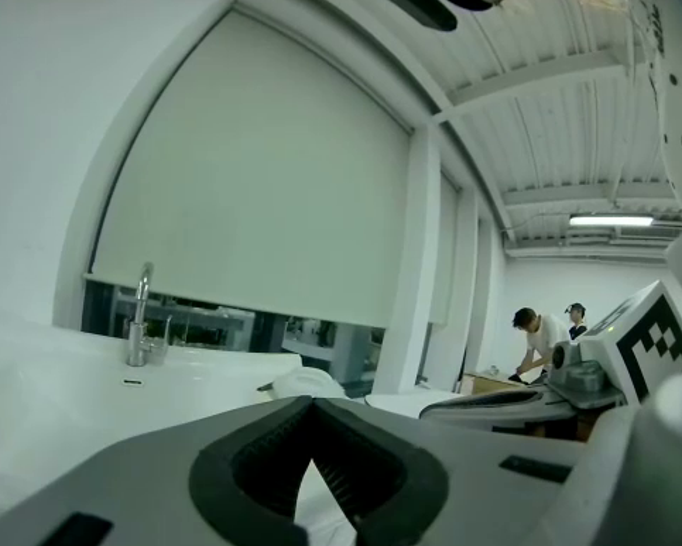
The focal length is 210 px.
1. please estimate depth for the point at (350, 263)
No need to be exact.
The camera is 1140 mm from the point at (350, 263).
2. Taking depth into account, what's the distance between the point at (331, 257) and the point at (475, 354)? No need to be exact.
Somewhere around 2450 mm.
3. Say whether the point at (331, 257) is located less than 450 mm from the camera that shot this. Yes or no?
No.
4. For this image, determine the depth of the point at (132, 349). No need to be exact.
Looks like 336 mm.
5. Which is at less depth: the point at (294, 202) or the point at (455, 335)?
The point at (294, 202), by the look of it.
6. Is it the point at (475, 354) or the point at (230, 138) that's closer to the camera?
Closer: the point at (230, 138)
